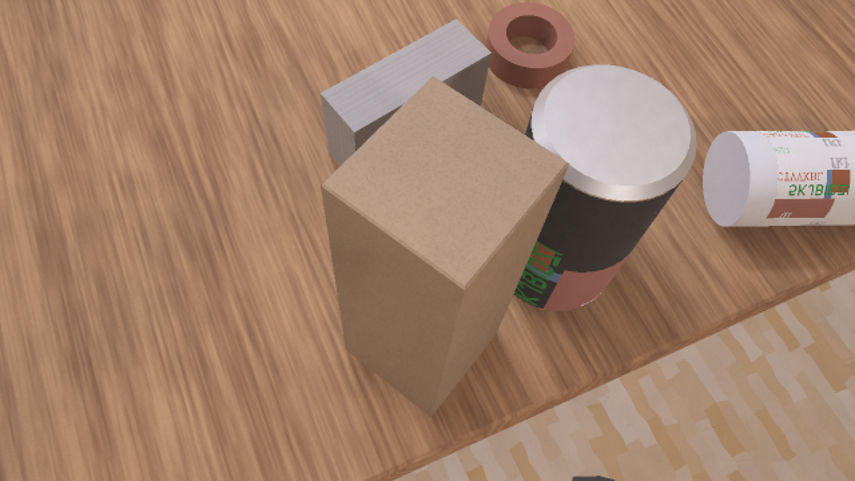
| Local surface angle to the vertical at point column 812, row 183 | 52 degrees |
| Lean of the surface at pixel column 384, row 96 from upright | 90 degrees |
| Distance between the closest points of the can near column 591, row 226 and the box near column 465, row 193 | 2.1 centimeters |
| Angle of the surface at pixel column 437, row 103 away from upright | 90 degrees |
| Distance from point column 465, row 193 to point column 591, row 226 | 8.9 centimeters |
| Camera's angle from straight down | 27 degrees |
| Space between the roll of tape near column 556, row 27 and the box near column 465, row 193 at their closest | 14.3 centimeters |
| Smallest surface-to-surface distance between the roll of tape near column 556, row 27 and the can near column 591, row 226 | 8.4 centimeters |
